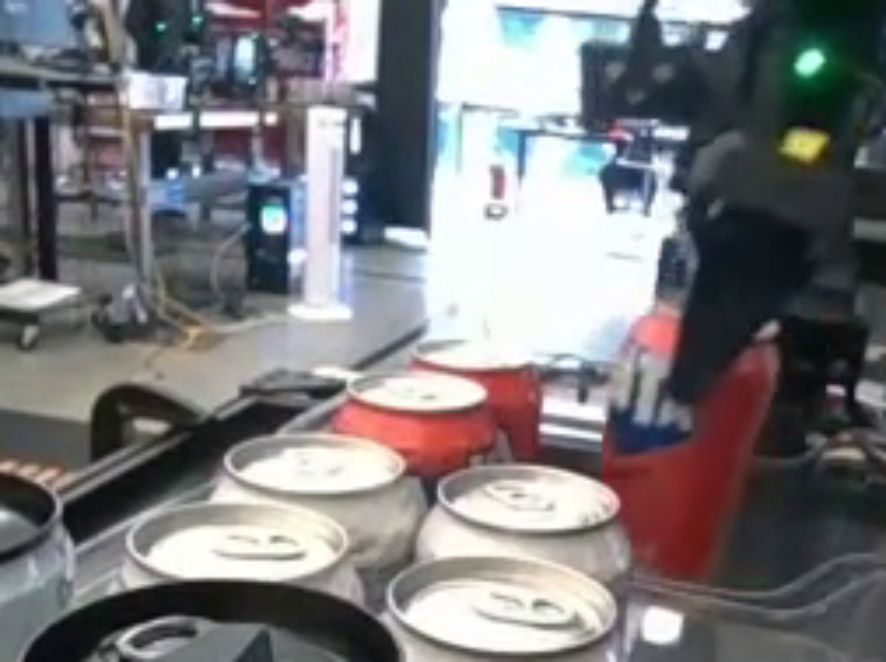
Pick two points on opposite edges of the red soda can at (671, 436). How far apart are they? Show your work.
Real size ≈ 6.0 cm
Edges: (611, 418), (748, 460)
Size in the image = √((748 - 611)² + (460 - 418)²) = 143 px
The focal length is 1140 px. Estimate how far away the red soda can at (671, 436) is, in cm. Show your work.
Distance = focal length × real size / size in the image = 1140 × 6.0 / 143 = 47.8 cm
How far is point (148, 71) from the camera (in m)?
4.364
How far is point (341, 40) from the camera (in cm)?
474.4
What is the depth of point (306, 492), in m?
0.331
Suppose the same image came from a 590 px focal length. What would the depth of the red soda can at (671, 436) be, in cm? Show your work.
Distance = focal length × real size / size in the image = 590 × 6.0 / 143 = 24.8 cm
